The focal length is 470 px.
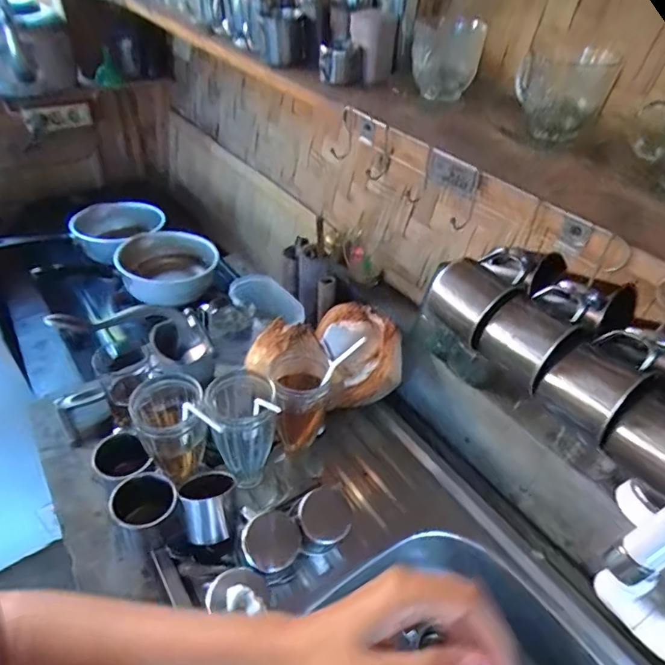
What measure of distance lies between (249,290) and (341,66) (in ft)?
1.520

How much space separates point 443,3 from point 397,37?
0.264 ft

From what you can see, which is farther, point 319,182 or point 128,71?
point 128,71

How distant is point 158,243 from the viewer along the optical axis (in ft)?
3.291

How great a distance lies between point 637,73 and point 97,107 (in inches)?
56.11

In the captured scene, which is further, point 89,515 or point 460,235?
point 460,235

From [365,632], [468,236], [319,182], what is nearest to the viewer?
[365,632]

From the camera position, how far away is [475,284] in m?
0.422

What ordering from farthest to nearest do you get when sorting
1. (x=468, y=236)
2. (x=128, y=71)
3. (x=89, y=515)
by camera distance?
(x=128, y=71) → (x=468, y=236) → (x=89, y=515)

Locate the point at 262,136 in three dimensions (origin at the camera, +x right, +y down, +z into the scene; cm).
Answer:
(-16.0, -44.8, 107.4)

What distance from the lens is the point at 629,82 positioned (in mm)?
497

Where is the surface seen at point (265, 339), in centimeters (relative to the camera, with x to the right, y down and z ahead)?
(-9.8, 1.0, 68.7)

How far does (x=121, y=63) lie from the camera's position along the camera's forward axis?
1280mm

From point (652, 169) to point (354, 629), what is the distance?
437 mm

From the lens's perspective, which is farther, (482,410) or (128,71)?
(128,71)

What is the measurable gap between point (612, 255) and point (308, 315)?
0.541m

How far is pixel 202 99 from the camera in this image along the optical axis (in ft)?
4.382

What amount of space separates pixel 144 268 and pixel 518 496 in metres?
0.875

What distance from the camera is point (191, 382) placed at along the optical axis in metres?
0.551

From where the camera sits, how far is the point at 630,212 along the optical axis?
389 millimetres

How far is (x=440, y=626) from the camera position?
0.815 ft

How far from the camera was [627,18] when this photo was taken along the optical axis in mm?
486

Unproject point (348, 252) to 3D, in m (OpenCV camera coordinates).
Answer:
(0.029, -0.145, 0.846)
